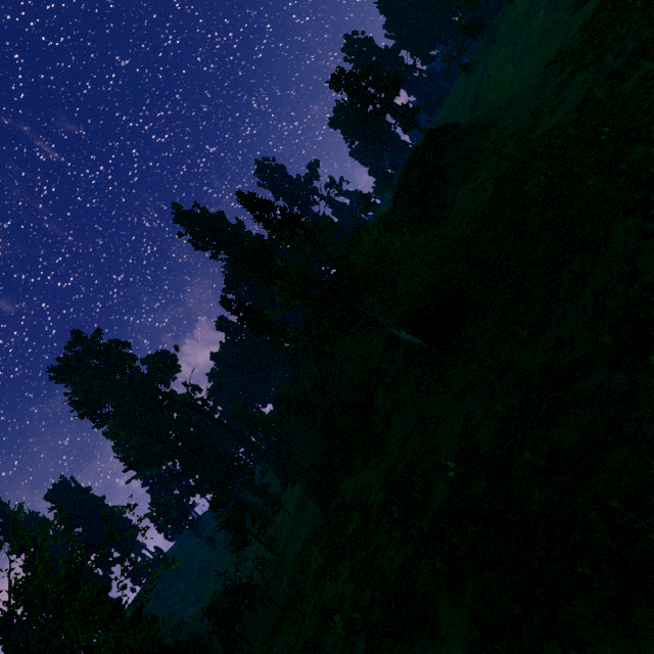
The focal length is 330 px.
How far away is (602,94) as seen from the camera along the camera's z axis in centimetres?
1602

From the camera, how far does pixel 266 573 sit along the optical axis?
54.9 meters

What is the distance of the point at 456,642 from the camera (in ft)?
22.3

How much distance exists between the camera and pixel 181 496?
74562mm

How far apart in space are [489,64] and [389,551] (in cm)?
6732

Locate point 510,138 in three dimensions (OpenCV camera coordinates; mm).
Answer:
(13743, -14126, 24500)

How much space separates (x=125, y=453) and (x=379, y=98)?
89767 millimetres

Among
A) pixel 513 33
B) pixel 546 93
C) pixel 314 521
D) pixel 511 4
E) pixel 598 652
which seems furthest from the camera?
pixel 511 4

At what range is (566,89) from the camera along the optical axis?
21125 millimetres

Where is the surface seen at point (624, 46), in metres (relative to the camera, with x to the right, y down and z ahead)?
(15.56, -14.65, 17.08)

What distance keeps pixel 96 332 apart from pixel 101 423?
72.5ft

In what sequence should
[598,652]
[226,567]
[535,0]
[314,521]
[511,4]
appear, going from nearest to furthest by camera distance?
[598,652], [314,521], [535,0], [511,4], [226,567]

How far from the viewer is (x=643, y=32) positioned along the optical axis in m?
16.3

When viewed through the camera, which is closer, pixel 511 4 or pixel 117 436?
pixel 511 4

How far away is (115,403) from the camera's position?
229 ft

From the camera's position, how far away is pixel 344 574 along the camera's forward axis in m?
15.8

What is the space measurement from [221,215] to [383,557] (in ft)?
223

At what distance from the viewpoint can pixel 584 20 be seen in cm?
2591

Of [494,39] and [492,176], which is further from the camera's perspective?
[494,39]

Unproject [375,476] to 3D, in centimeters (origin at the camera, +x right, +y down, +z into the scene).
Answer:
(295, 910, 1988)

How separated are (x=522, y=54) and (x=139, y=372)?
87.3 metres

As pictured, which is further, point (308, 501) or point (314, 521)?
point (308, 501)

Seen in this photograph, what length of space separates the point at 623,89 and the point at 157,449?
9258 cm
